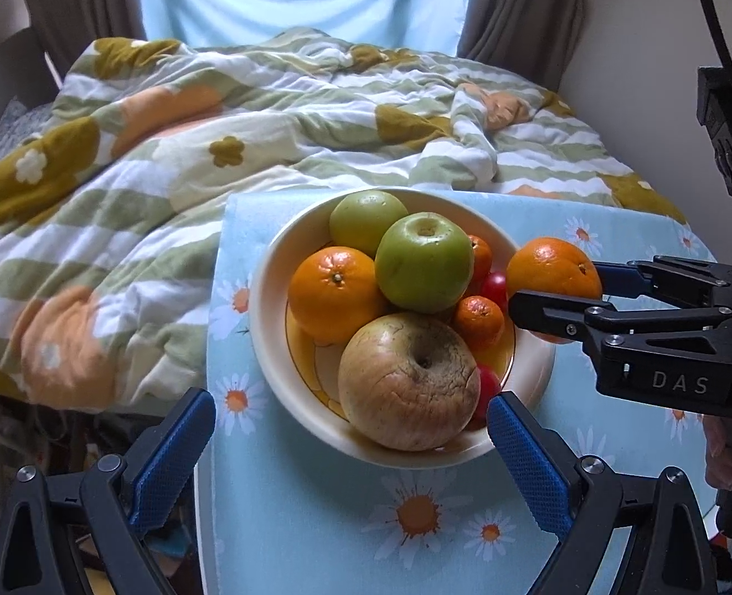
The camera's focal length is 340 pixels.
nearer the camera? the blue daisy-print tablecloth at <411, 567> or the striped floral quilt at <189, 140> the blue daisy-print tablecloth
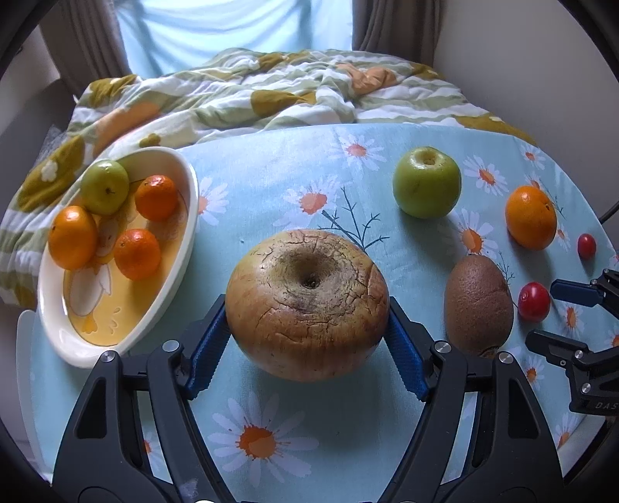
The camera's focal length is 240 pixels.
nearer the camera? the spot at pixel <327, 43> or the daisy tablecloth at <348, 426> the daisy tablecloth at <348, 426>
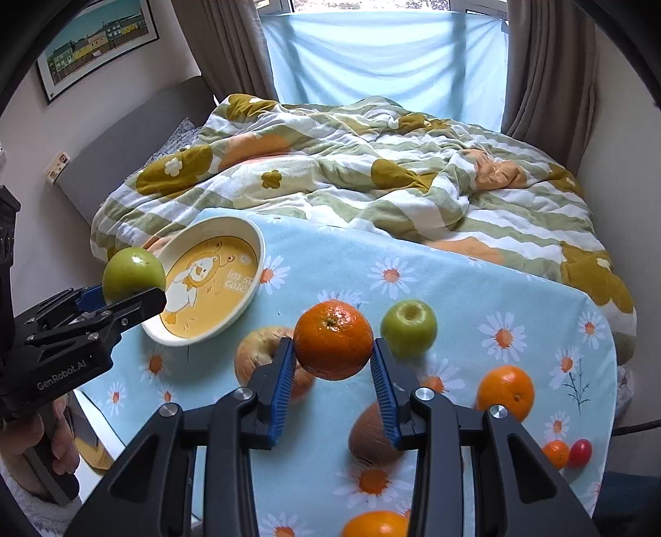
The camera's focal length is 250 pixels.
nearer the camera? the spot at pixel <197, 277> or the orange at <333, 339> the orange at <333, 339>
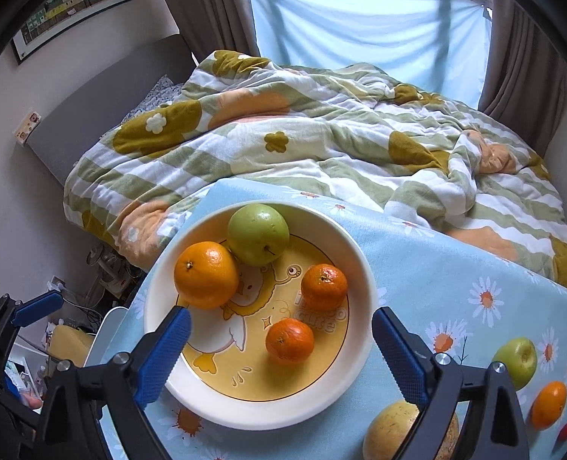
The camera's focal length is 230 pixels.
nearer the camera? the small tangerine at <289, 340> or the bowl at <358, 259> the small tangerine
